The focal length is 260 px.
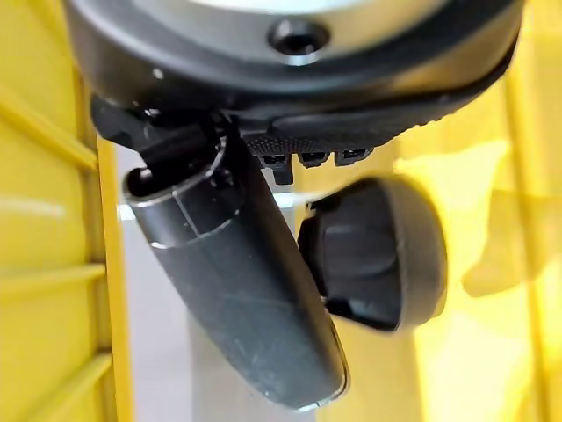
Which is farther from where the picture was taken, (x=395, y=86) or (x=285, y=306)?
(x=285, y=306)

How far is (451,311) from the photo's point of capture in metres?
0.209

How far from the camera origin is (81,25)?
0.043 meters

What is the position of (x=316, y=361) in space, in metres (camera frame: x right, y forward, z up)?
(0.012, 0.089, -0.048)

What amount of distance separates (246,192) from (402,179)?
201 millimetres

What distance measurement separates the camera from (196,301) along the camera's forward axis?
74 mm

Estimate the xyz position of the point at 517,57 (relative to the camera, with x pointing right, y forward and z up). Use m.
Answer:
(0.151, 0.165, 0.102)

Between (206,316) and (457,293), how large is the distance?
0.204 m

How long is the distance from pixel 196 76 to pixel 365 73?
30 mm

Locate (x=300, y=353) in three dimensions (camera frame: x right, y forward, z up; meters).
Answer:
(0.007, 0.087, -0.044)

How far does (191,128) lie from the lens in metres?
0.059

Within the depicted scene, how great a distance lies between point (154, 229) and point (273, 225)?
3.0 centimetres

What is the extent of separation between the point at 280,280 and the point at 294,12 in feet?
0.201

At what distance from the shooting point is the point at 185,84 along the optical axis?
0.049 m

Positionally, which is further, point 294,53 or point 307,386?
point 307,386

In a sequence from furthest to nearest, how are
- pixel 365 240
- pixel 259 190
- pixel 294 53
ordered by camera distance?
pixel 365 240
pixel 259 190
pixel 294 53

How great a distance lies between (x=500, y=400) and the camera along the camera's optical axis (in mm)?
175

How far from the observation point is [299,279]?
82 millimetres

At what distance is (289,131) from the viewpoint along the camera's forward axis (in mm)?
65

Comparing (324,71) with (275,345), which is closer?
(324,71)

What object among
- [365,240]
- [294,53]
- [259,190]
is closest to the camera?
[294,53]

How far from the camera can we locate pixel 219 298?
2.92 inches

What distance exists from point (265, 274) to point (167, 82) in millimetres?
51
